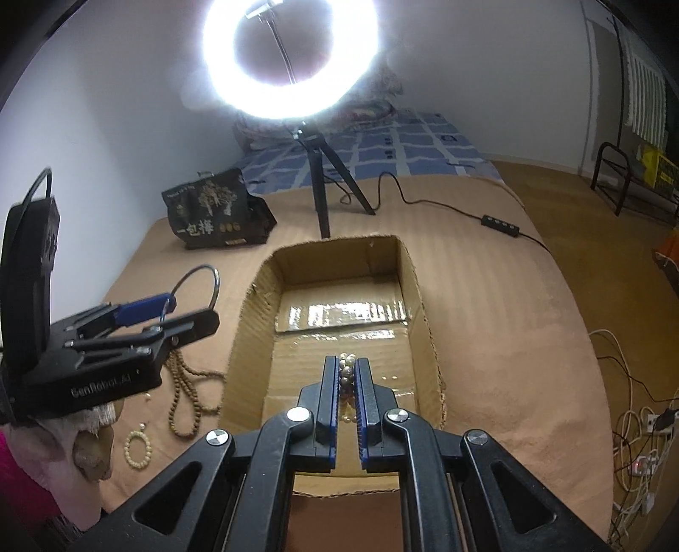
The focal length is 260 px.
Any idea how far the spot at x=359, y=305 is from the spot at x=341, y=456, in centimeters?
~17.5 cm.
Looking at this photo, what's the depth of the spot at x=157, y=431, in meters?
~0.243 m.
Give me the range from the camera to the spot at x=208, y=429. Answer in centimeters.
~24.1 cm.
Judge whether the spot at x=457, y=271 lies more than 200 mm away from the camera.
Yes.
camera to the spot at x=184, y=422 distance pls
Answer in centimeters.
~24.8 cm.
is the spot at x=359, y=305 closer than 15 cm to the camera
No.
